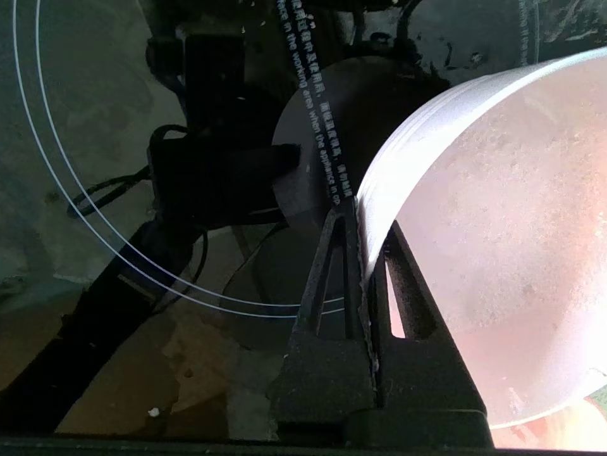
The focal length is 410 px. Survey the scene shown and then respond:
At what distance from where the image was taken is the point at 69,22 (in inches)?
6.65

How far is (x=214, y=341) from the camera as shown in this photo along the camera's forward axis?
19.0cm

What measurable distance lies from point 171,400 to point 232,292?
0.060 metres

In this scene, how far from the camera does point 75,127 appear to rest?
6.98 inches

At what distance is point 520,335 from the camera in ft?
0.604

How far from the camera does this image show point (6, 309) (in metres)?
0.167

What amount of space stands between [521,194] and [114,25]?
185 millimetres

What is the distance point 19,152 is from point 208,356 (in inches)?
4.82

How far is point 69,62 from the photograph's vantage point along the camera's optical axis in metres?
0.173

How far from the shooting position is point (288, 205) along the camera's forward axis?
0.179 m

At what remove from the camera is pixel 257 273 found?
0.185 metres

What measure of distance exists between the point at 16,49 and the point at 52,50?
0.013 metres

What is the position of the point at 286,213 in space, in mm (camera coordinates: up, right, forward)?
(6, -7, 180)

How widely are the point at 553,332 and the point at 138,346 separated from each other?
186mm

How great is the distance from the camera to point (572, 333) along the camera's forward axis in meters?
0.177

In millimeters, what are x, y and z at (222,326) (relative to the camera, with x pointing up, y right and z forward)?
(-45, -36, 188)

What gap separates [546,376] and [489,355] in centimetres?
2.4

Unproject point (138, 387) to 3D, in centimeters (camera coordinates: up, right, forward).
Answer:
(-7.2, -7.4, 18.6)
